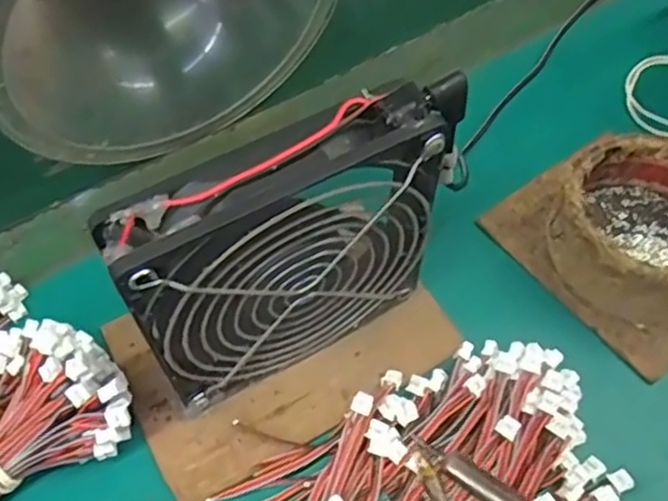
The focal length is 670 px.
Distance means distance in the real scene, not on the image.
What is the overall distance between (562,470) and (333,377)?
10.2 cm

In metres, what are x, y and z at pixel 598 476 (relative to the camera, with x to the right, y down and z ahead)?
(0.106, 0.091, 0.274)

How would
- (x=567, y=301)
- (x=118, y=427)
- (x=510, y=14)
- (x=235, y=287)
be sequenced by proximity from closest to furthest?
(x=235, y=287), (x=118, y=427), (x=567, y=301), (x=510, y=14)

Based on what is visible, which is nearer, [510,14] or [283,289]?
[283,289]

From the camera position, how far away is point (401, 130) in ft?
0.727

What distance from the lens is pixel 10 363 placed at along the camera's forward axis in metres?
0.285

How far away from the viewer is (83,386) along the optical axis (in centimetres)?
25.6

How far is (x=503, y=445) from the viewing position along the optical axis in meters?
0.267

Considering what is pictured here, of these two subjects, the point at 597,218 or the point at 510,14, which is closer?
the point at 597,218

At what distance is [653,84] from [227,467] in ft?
1.063

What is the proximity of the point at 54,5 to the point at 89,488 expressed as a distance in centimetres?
22.9

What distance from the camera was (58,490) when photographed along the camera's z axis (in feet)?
0.908

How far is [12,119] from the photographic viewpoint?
291mm

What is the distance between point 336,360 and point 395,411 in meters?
0.040

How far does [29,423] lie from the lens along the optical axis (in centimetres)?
26.3

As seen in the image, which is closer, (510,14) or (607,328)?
(607,328)

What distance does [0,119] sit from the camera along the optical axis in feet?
0.940

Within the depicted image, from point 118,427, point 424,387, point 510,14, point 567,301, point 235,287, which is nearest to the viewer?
point 235,287

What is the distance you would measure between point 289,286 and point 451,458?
84mm

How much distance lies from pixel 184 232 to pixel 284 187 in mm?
34

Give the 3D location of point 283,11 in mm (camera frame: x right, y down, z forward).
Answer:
(-26, -124, 347)

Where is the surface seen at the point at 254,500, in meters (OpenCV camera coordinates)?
(-0.033, 0.102, 0.273)

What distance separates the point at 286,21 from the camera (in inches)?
13.83
